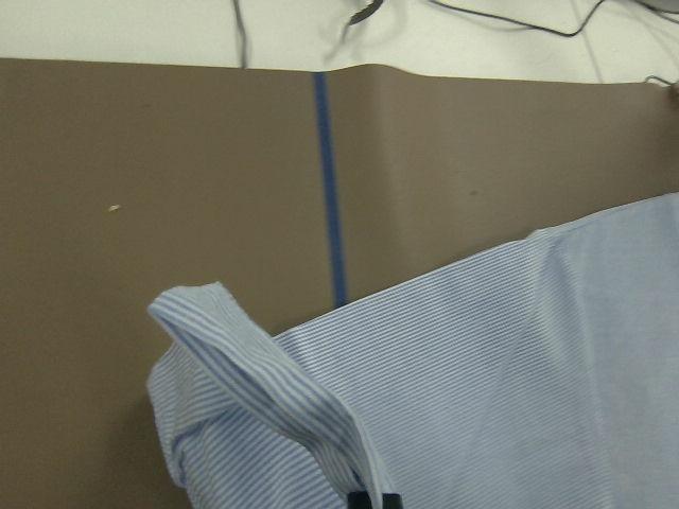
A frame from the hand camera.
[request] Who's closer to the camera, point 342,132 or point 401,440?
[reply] point 401,440
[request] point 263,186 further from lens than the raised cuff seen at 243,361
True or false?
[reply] true
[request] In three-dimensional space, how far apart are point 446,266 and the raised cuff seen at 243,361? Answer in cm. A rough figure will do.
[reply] 22 cm
